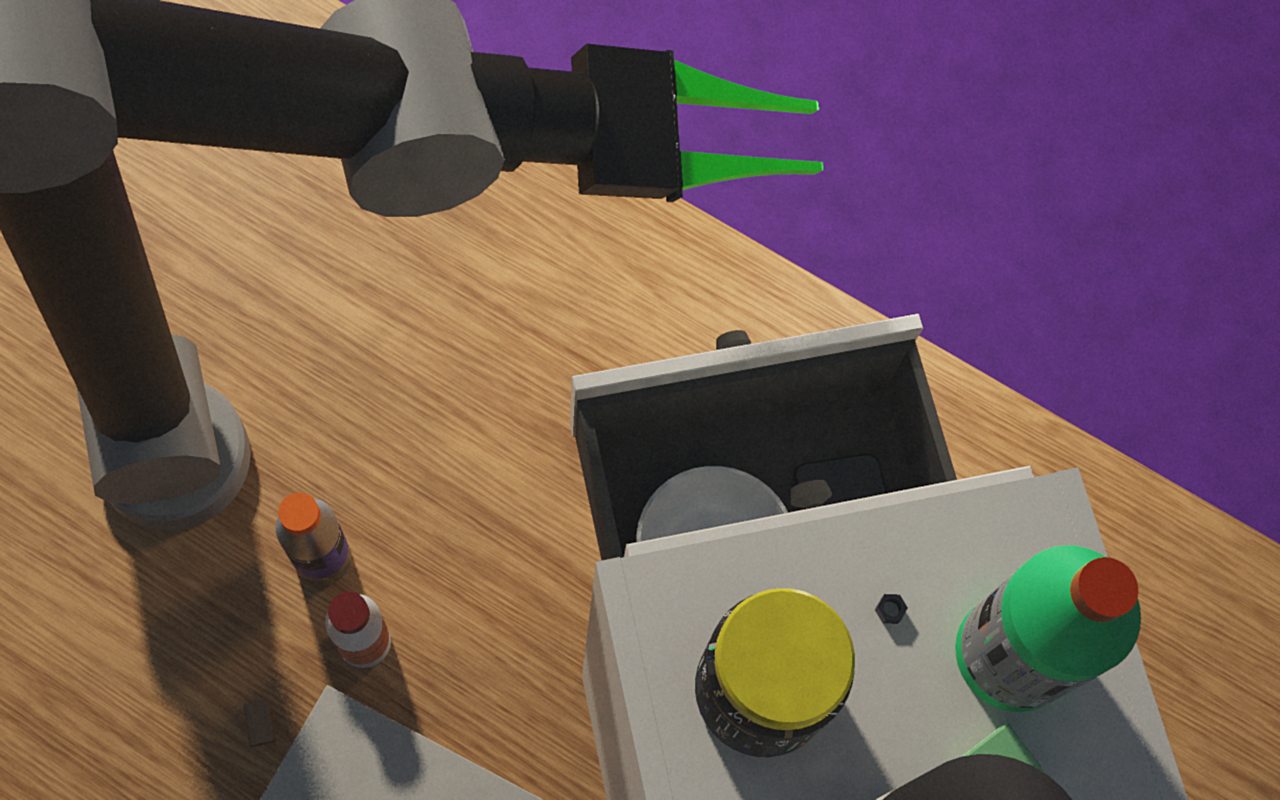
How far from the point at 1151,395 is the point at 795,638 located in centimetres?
150.7

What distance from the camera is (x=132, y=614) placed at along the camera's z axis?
125.1 centimetres

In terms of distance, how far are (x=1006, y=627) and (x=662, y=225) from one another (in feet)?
2.256

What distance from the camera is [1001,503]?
0.937 meters

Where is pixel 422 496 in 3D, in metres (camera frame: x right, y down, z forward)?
(-0.186, 0.082, 1.301)

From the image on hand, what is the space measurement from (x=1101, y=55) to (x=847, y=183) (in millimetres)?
472

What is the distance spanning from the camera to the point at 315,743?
3.932ft

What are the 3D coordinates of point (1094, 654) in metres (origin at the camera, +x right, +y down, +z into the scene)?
(0.232, 0.130, 0.776)

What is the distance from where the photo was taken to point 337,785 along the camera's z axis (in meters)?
1.188

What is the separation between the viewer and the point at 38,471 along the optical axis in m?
1.290

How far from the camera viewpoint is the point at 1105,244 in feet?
7.338

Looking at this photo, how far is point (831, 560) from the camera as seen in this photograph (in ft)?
3.011

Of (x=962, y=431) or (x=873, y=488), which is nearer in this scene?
(x=873, y=488)

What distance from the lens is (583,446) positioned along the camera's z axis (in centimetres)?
112.8

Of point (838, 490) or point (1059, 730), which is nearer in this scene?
point (1059, 730)

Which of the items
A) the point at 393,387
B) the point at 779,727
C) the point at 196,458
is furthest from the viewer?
the point at 393,387

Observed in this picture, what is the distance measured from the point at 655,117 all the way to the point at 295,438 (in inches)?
19.04
